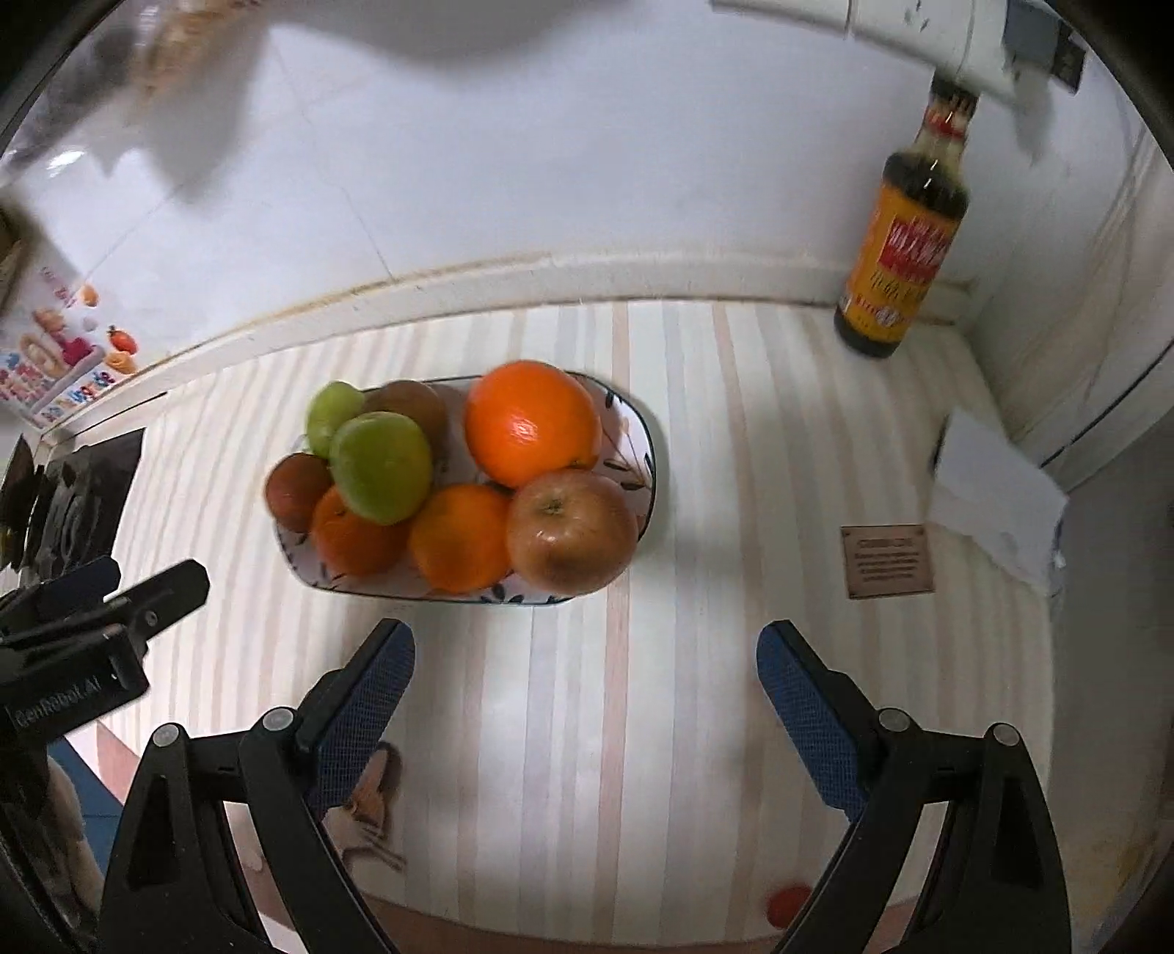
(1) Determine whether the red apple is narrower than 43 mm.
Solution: No
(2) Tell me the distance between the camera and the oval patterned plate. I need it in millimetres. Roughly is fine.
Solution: 265 mm
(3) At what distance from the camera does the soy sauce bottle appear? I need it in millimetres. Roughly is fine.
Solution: 209 mm
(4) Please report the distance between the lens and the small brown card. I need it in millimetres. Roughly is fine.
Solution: 248 mm
